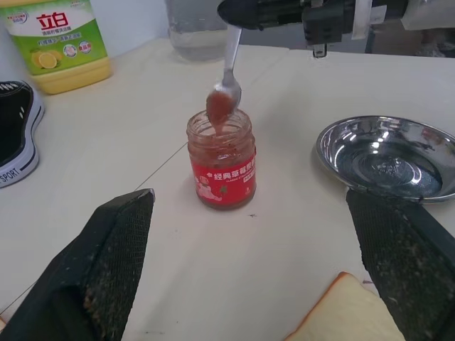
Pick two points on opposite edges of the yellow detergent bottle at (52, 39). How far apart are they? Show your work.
True span ≈ 13.7 cm
Opposite edges: (20, 50), (97, 24)
Span in the image = √((97 - 20)² + (50 - 24)²) = 81 px
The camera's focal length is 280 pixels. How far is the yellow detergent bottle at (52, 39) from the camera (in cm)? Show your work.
Distance = focal length · true span / span in the image = 280 · 13.7 / 81 = 47.4 cm
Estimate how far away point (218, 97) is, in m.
0.208
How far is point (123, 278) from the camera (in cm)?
7.2
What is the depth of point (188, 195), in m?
0.285
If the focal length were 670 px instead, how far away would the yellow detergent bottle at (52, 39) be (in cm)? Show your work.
Distance = focal length · true span / span in the image = 670 · 13.7 / 81 = 113.3 cm
